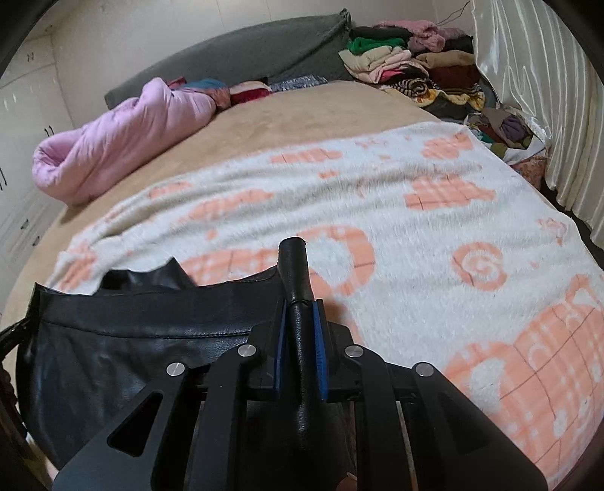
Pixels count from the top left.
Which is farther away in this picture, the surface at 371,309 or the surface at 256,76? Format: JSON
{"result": "surface at 256,76"}

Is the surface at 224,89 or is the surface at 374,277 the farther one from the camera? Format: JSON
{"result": "surface at 224,89"}

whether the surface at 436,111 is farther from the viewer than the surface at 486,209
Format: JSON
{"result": true}

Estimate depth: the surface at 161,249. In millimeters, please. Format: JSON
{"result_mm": 273}

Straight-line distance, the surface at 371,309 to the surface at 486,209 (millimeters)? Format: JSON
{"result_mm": 206}

